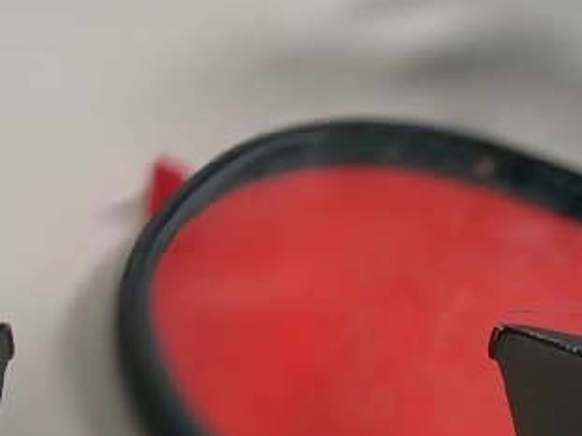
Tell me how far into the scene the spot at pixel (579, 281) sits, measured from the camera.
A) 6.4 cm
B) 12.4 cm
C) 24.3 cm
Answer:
C
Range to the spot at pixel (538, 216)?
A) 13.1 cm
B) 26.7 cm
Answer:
B
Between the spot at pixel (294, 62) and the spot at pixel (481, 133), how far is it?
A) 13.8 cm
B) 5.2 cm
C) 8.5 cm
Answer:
C
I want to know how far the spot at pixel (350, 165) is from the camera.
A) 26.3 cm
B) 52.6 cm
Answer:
A
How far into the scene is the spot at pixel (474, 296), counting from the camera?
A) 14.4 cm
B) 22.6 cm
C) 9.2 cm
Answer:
B
